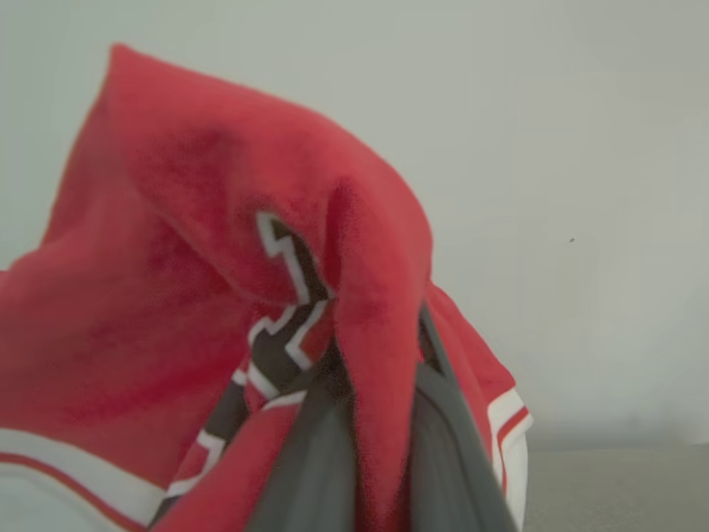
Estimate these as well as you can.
The spot at (605, 195) or the spot at (610, 4), farther from camera? Format: JSON

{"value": "spot at (605, 195)"}

Measure the spot at (577, 143) to the spot at (605, 195), straight line. Answer in centimeters. No need to be exact. Format: JSON

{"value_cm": 7}

How far away from the viewer does the spot at (577, 143) sit? Answer in centimeters. No need to be exact. Format: JSON

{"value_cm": 39}

Find the distance between the spot at (495, 325) and the camera. Answer in centimeters. No need to be exact. Format: JSON

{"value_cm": 46}

Can you tell how far the spot at (61, 75) is from the camera? Answer in centimeters. No need to be exact. Format: JSON

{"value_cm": 29}

How far does the camera sit from the spot at (563, 9)? Answer in centimeters. No need to be exact. Format: JSON

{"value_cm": 34}

In three-dimensional space, how far apart are the spot at (563, 9) and the spot at (456, 41)? Answer in centimeters. No need to be exact. Format: JSON

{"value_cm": 9}

Now find how far the spot at (610, 4) is from the spot at (495, 325). Answer in centimeters. No need to be exact. Format: JSON

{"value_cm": 29}

